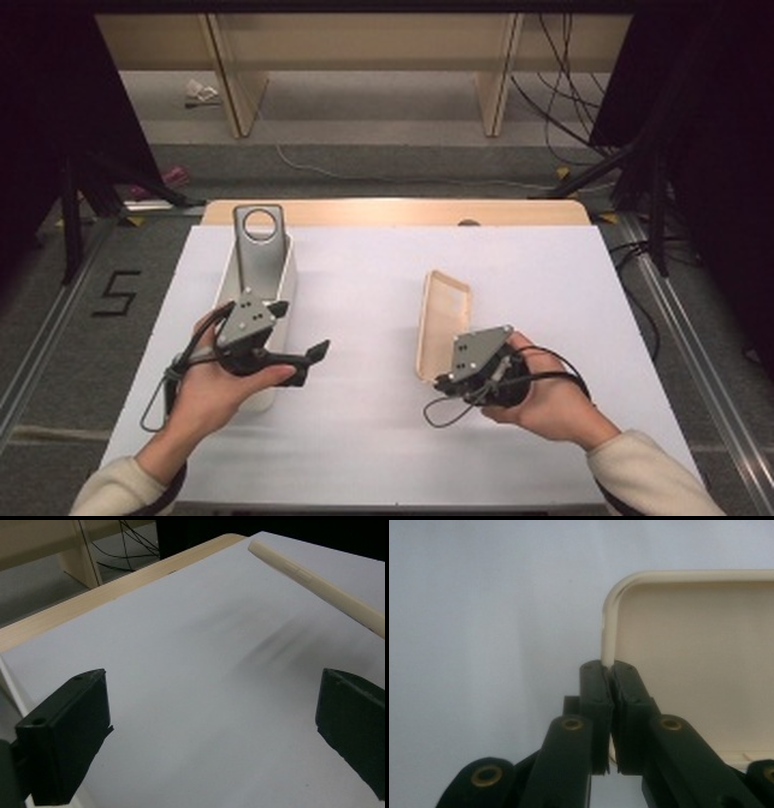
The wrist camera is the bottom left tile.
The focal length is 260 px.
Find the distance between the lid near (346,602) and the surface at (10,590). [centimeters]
Roughly 226.9 centimeters.

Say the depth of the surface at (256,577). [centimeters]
Approximately 44.7 centimeters.

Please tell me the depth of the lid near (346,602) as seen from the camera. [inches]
The camera is 7.6 inches from the lid near (346,602).

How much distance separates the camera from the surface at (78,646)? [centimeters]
Looks like 33.8 centimeters.

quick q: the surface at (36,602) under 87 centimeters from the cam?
no

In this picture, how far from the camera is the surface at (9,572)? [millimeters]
About 2088 millimeters from the camera.

